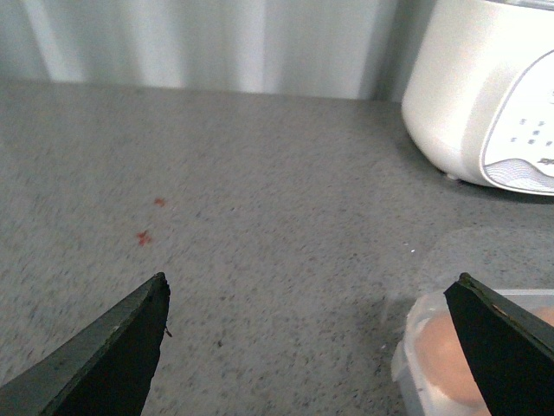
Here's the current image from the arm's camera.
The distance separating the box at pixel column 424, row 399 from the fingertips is 99 mm.
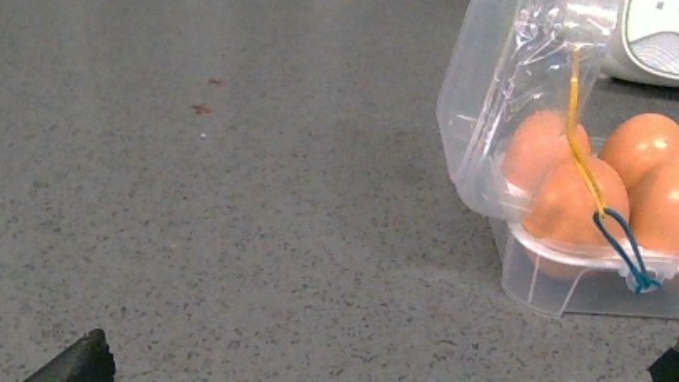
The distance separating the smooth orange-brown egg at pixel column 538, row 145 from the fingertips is 170 mm.
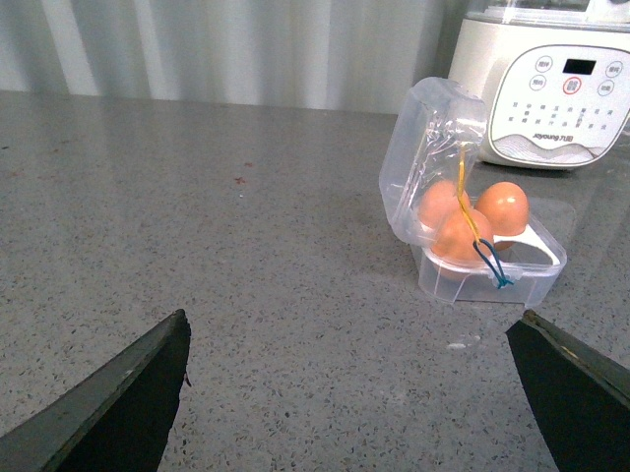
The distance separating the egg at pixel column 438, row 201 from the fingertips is 165 mm.
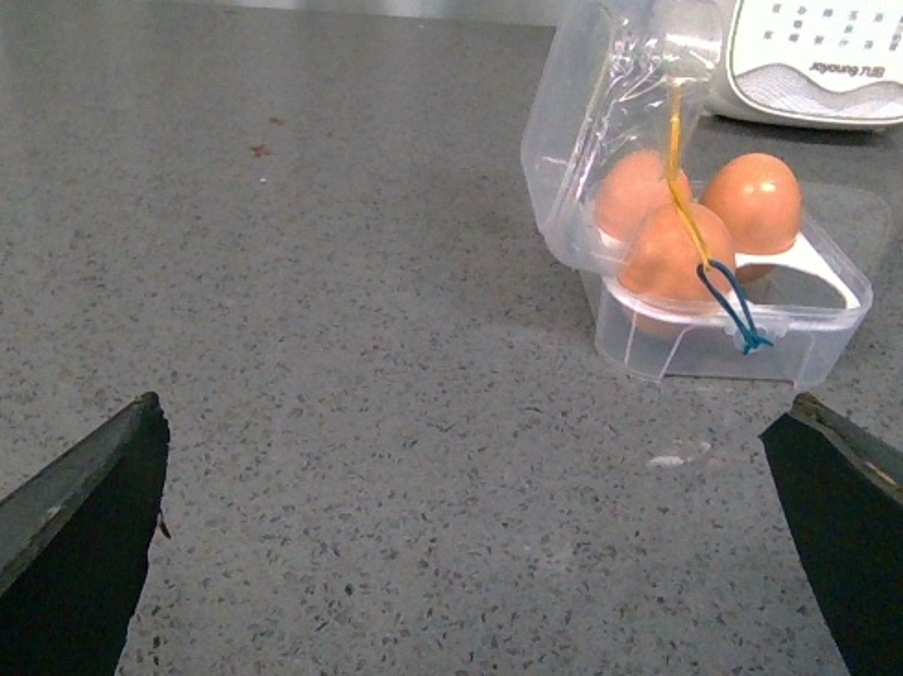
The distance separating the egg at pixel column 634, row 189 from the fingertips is 167 mm.
